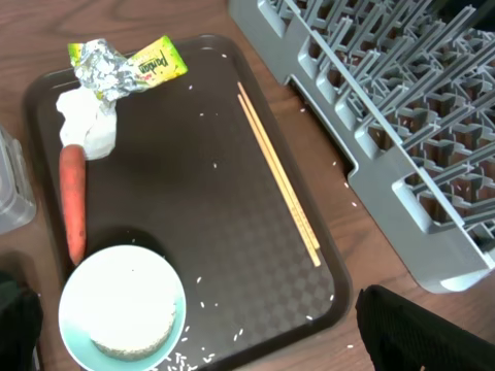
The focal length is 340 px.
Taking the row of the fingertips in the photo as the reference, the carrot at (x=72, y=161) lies above it.
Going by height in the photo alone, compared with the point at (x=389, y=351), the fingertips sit higher.
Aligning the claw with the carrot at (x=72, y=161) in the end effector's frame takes 146 mm left and 71 mm down.
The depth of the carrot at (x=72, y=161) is 382 mm.
